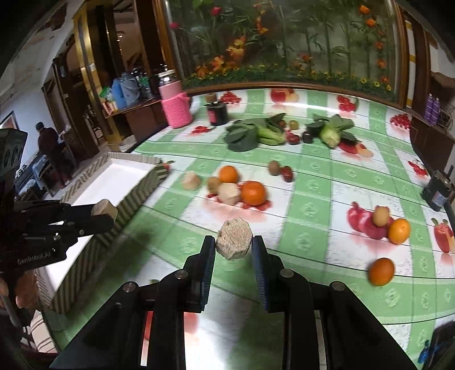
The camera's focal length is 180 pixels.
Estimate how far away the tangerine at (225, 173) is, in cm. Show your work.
Real span: about 2.8 cm
Edge pixels: (219, 173), (238, 174)
Span in pixels = sqrt((238 - 219)^2 + (174 - 173)^2) = 19 px
Depth = focal length * real span / span in pixels = 180 * 2.8 / 19 = 26.5 cm
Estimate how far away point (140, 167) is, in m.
0.337
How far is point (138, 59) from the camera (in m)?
1.284
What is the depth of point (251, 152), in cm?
32.7
